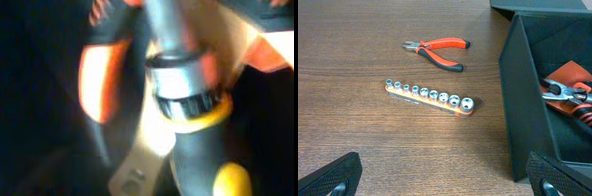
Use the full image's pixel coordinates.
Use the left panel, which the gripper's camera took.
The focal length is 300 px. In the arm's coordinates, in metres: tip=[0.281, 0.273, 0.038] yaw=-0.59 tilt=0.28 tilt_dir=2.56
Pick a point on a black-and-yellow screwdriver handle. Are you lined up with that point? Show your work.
Black-and-yellow screwdriver handle: at (202, 158)
Spot straight below the gripper: (191, 150)
Error right in the image ~ 0.004 m
Error up in the image ~ -0.003 m
Image right, in the arm's axes = (cos(yaw), sin(yaw)) = (cos(-0.59), sin(-0.59)) = (0.831, -0.556)
Image up, in the arm's axes = (-sin(yaw), cos(yaw)) = (0.556, 0.831)
Move = error right * image right + error up * image up = 0.004 * (0.831, -0.556) + (-0.003) * (0.556, 0.831) = (0.002, -0.005) m
New position = tip + move = (0.281, 0.273) + (0.002, -0.005) = (0.283, 0.268) m
Length of the move = sqrt(0.002**2 + (-0.005)**2) = 0.005 m
Lined up (within 0.02 m)? 0.005 < 0.02, so yes
